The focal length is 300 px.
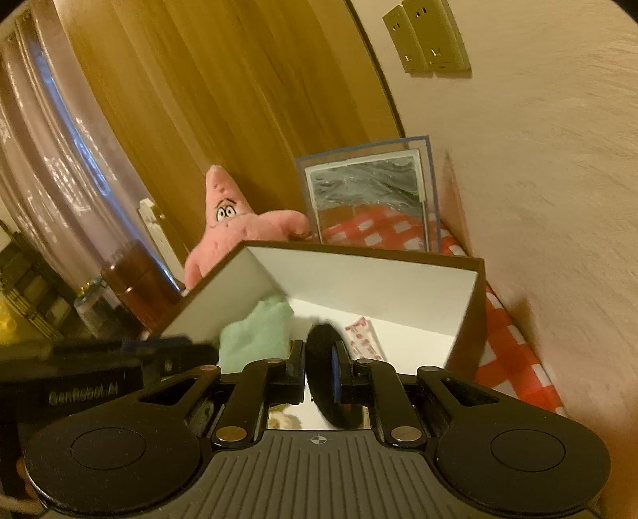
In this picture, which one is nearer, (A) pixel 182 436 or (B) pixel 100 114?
(A) pixel 182 436

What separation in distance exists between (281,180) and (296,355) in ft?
1.56

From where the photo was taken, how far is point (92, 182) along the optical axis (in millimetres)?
1267

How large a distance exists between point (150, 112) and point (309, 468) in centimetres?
60.5

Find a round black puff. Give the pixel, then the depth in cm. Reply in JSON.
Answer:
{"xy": [323, 371], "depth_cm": 13.2}

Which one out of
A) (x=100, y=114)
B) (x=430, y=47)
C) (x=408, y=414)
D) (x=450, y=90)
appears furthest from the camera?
(x=100, y=114)

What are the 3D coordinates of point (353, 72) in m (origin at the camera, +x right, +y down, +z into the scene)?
(0.059, -0.348, 0.424)

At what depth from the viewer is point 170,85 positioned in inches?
16.15

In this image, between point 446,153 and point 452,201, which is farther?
point 452,201

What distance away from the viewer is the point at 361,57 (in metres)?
0.41

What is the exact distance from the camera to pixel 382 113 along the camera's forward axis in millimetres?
470

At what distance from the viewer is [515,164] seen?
186 millimetres

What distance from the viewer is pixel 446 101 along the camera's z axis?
261 mm

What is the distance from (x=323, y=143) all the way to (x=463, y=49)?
0.36m

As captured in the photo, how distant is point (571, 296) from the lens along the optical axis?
15.9 cm

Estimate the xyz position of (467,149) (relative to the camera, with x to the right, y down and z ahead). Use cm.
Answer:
(15.8, -13.4, 27.0)

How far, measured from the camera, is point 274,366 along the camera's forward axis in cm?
10.1

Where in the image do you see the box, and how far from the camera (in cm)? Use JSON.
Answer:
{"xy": [359, 253], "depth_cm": 30.1}

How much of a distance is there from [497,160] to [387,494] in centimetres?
26.4
